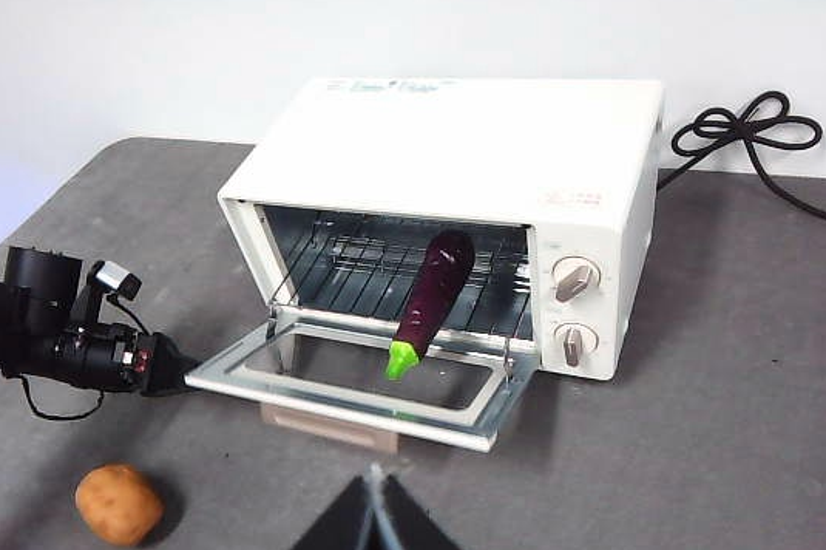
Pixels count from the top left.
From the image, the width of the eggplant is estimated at 1.5 in.
